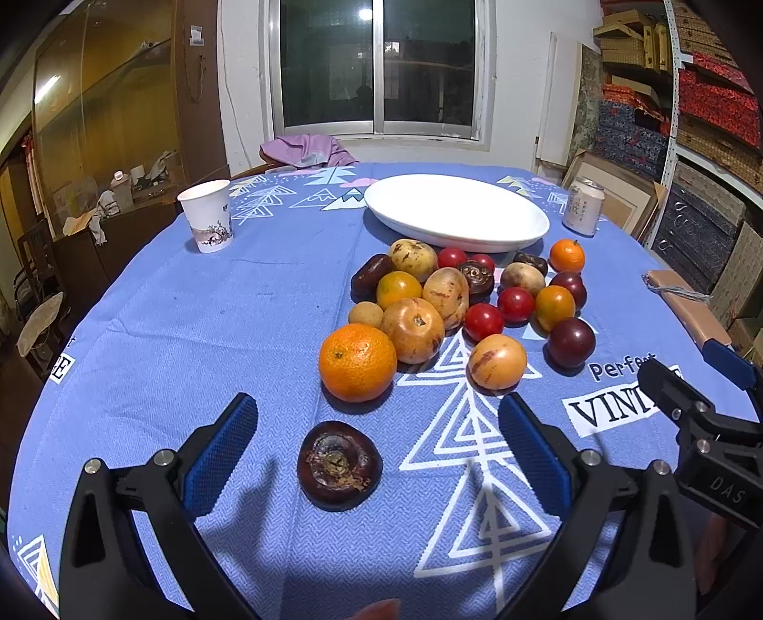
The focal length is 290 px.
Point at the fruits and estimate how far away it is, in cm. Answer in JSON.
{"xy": [458, 305], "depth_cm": 21.4}
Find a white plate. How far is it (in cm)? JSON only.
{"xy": [456, 210], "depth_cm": 41.1}
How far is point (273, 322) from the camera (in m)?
0.233
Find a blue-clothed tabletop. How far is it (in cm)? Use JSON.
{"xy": [191, 334], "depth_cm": 21.7}
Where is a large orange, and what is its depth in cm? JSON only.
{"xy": [358, 363], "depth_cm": 15.6}
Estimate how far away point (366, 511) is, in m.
0.123
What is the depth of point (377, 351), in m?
0.160
